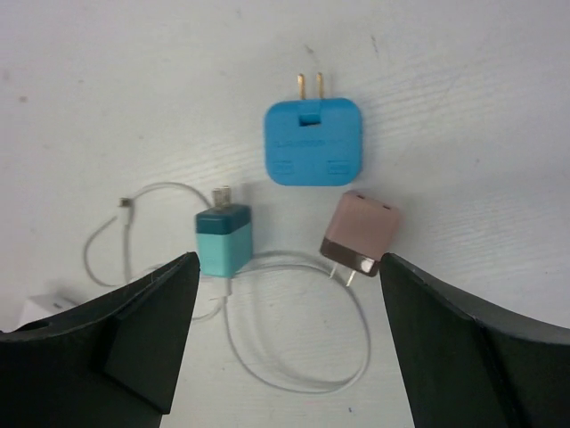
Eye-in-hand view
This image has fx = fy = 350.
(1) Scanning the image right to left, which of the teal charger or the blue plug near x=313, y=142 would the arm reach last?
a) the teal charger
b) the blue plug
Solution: a
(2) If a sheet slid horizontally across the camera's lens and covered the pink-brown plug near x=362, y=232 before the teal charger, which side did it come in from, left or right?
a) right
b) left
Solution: a
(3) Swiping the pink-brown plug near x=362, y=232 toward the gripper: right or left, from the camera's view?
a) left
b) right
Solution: a
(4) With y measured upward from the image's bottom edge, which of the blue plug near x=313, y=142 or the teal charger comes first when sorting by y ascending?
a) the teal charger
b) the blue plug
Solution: a
